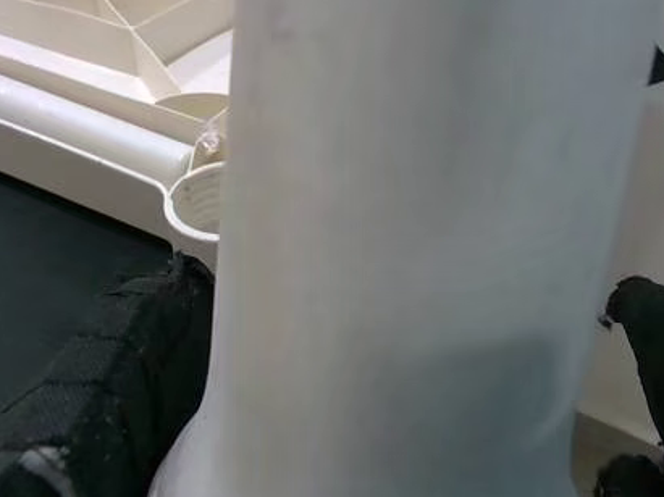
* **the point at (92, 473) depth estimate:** 6.7 centimetres
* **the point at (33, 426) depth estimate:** 6.4 centimetres
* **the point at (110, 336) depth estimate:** 7.6 centimetres
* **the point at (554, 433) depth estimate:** 6.3 centimetres
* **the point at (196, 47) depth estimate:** 47.0 centimetres
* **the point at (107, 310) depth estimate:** 8.1 centimetres
